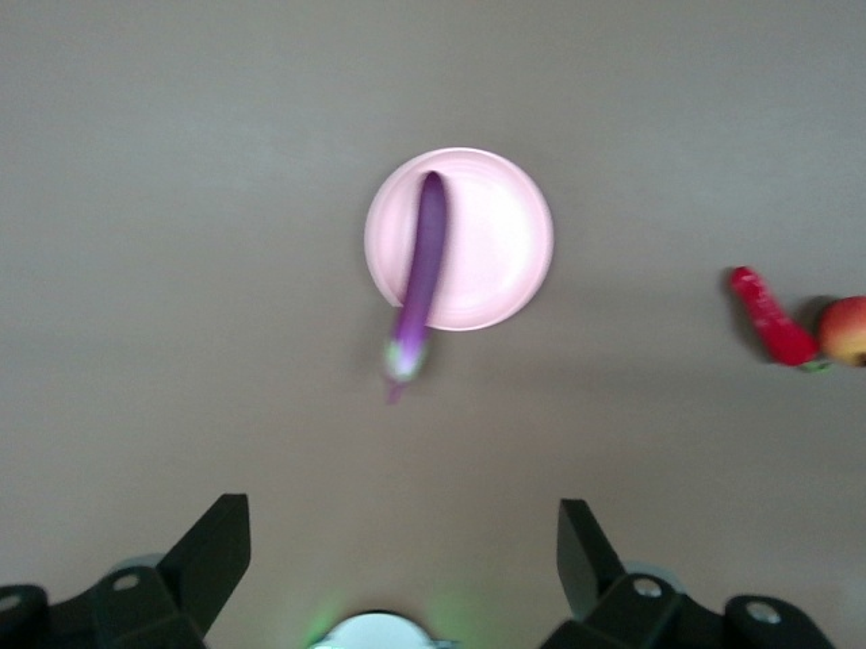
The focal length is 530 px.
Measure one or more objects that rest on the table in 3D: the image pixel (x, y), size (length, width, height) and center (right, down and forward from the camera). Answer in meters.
1. red chili pepper: [786, 342]; [0.166, 0.046, 0.035]; [0.388, 0.005, 0.590] m

